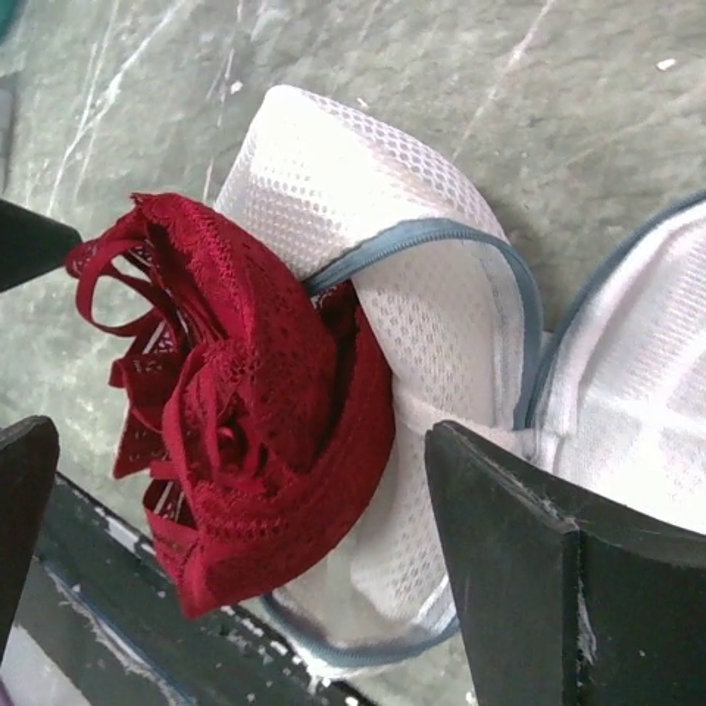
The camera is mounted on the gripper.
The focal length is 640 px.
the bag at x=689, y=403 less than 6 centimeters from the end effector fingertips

no

